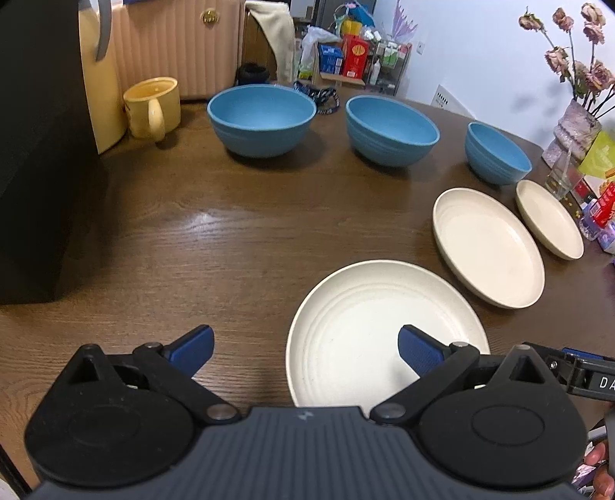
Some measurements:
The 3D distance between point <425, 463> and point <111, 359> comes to 0.098 metres.
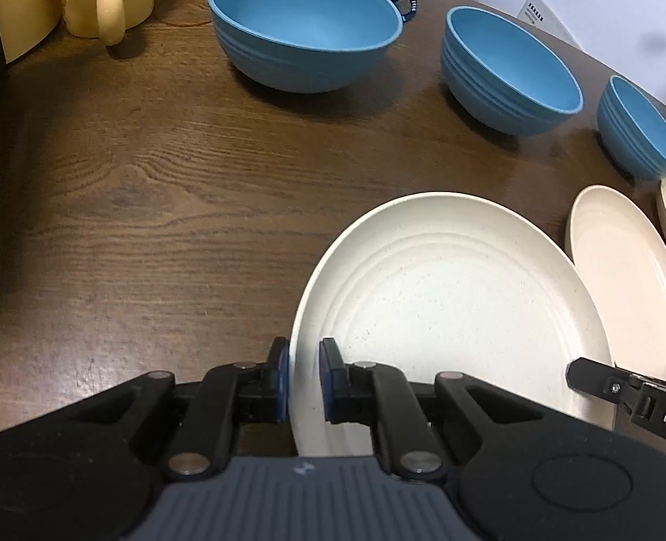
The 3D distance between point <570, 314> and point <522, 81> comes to 0.274 metres.
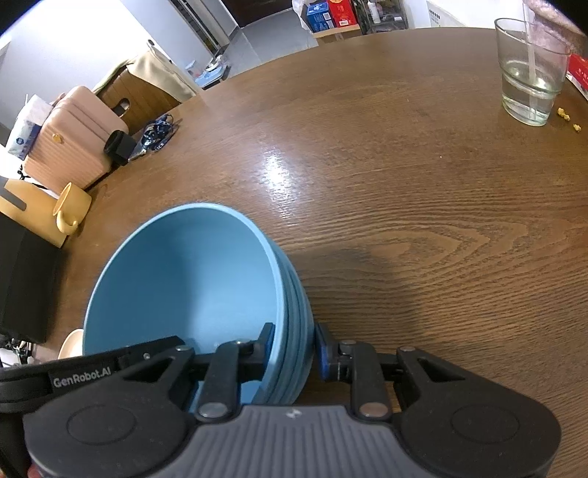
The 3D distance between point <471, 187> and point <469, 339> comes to 0.130 metres.
